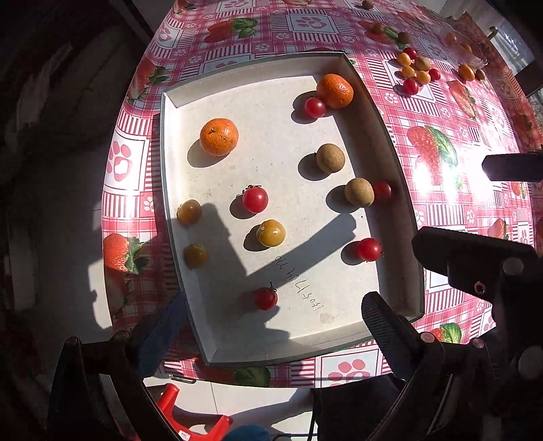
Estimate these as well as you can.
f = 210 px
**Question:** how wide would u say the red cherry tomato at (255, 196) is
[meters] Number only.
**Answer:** 0.022

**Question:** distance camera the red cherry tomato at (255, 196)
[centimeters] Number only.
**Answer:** 17.3

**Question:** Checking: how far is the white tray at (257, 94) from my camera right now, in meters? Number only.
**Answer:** 0.199

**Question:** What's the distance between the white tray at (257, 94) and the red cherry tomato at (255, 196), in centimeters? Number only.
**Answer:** 12.9

